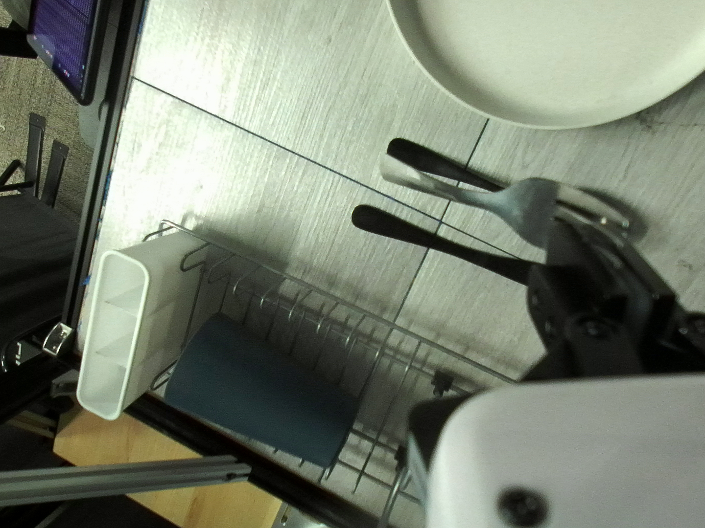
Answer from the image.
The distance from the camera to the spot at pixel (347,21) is 16 inches.
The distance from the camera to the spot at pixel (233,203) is 19 inches.
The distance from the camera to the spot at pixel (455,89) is 15 inches.
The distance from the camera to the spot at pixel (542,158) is 15 inches.
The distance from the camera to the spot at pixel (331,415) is 17 inches.
